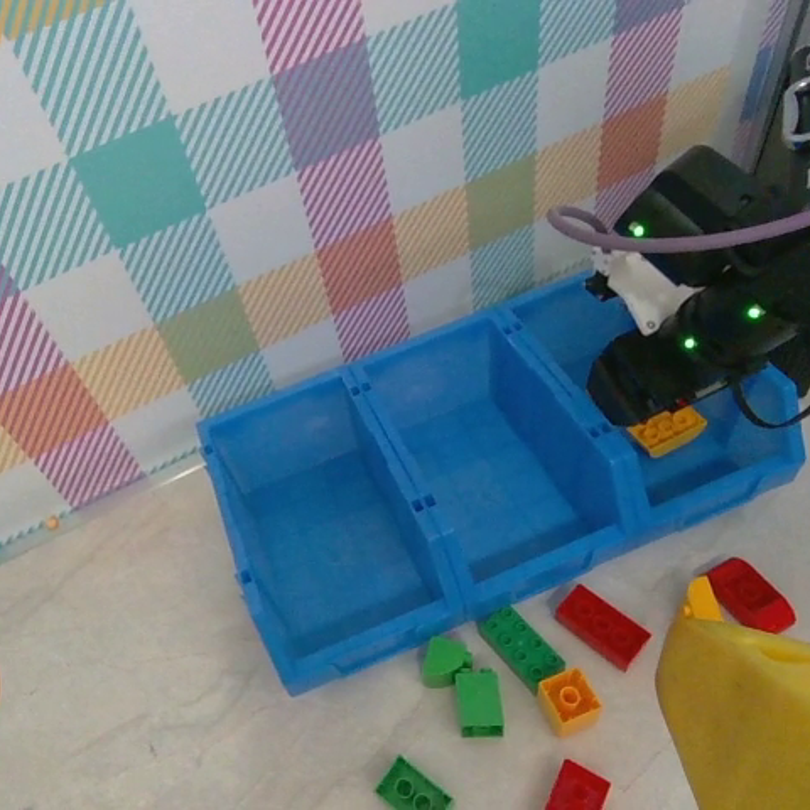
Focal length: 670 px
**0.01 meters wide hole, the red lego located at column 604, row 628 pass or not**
No

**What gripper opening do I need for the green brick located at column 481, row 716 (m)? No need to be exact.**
0.03 meters

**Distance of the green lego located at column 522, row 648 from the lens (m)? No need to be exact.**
0.52 meters

